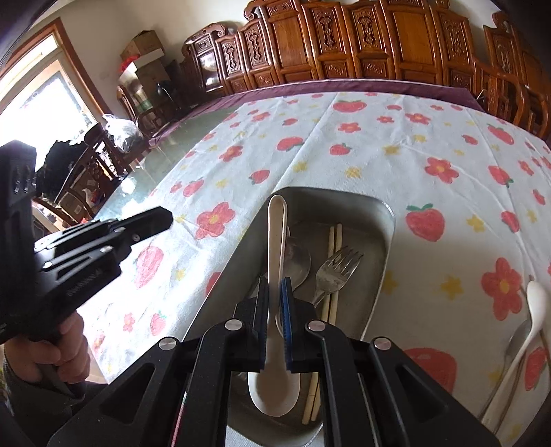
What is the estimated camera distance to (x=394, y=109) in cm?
34.8

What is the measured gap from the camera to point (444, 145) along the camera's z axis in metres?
0.244

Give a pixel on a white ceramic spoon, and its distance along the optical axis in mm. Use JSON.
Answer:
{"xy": [277, 227], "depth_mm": 145}

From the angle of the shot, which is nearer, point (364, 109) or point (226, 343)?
point (226, 343)

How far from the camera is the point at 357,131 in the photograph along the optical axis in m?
0.328

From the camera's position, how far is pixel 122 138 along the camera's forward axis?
1.316m

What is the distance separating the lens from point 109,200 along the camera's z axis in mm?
584

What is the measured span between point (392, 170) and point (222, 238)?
0.248 m

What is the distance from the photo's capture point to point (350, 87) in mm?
757

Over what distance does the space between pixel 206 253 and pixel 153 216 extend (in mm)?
128

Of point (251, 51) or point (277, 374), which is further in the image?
point (251, 51)

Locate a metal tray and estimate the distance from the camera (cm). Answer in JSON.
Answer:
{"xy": [375, 261], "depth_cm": 18.8}

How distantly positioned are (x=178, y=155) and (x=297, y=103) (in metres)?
0.363

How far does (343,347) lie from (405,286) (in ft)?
0.455

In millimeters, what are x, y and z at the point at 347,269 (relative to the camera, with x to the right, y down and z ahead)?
(65, 33, 180)

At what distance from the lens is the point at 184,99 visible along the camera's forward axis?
1.473 m

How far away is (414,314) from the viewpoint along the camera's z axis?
5.75 inches

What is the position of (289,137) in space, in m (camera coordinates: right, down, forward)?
(0.029, -0.183, 0.380)

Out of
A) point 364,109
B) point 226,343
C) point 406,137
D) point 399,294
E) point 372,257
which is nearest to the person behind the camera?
point 226,343

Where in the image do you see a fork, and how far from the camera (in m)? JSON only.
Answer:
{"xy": [336, 270], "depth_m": 0.179}
